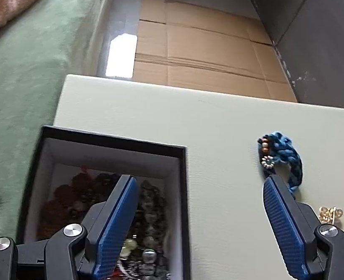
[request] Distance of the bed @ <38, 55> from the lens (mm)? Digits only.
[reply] 266
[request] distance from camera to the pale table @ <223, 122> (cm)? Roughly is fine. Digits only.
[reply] 28
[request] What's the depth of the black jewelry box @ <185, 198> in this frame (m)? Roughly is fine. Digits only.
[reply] 0.17
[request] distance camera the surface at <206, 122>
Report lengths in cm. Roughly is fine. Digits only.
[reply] 27
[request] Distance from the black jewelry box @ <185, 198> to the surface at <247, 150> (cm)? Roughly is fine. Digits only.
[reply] 13
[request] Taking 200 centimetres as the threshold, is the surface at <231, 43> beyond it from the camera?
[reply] no
